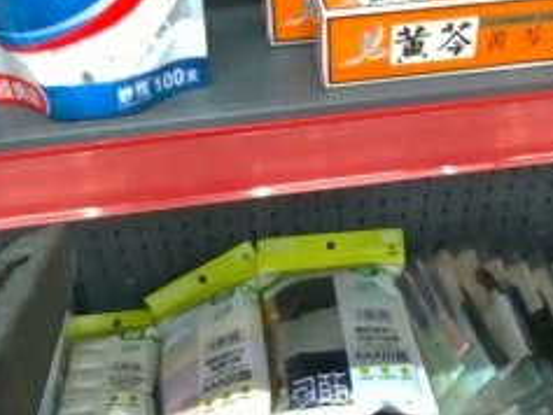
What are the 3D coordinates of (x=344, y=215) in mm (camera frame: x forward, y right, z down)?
(845, 74, 10)

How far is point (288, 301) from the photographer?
73.7 centimetres

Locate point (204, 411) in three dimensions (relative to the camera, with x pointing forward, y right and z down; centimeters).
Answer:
(68.1, -6.5, 18.4)

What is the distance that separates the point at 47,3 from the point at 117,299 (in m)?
0.519

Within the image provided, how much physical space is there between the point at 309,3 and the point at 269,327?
0.362 meters

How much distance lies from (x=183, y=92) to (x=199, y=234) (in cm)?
41.4

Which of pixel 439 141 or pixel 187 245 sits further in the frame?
pixel 187 245

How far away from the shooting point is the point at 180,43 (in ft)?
1.376

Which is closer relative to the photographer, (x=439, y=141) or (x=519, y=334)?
(x=439, y=141)

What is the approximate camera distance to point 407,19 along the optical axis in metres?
0.409

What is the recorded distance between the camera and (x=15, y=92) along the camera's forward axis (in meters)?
0.427

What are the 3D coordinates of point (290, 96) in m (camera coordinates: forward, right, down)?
(0.423, 0.008, -0.059)

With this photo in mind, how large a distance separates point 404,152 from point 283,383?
12.76 inches

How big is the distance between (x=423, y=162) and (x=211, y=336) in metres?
0.381

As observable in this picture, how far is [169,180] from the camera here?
408 mm

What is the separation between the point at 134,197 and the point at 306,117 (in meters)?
0.100

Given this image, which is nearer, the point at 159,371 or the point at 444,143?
the point at 444,143

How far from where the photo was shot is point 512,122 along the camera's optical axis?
415 millimetres

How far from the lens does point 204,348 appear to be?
28.84 inches

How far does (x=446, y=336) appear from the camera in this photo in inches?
29.03

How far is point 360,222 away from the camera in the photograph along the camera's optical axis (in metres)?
0.851
